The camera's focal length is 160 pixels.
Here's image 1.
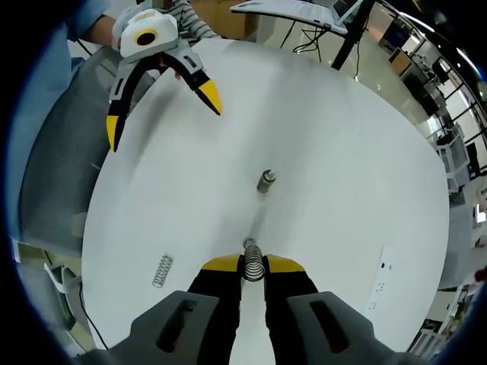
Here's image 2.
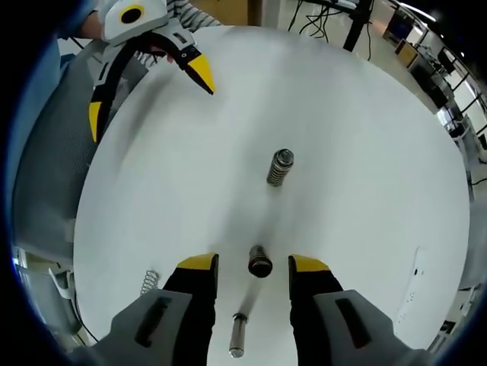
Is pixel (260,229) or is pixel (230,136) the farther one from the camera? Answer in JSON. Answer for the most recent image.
{"answer": "pixel (230,136)"}

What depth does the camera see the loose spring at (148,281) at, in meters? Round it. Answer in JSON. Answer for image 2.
{"answer_m": 0.14}

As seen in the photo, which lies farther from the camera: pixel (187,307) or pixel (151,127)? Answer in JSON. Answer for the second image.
{"answer": "pixel (151,127)"}

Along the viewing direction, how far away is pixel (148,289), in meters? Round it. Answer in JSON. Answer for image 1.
{"answer_m": 0.18}

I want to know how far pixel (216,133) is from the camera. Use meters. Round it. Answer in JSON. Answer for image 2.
{"answer_m": 0.18}

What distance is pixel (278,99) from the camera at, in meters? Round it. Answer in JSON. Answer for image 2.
{"answer_m": 0.19}

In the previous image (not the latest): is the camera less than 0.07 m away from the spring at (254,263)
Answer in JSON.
{"answer": false}

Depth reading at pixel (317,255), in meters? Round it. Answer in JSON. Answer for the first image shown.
{"answer_m": 0.21}

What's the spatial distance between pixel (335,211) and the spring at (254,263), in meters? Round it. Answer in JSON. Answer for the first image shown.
{"answer_m": 0.18}

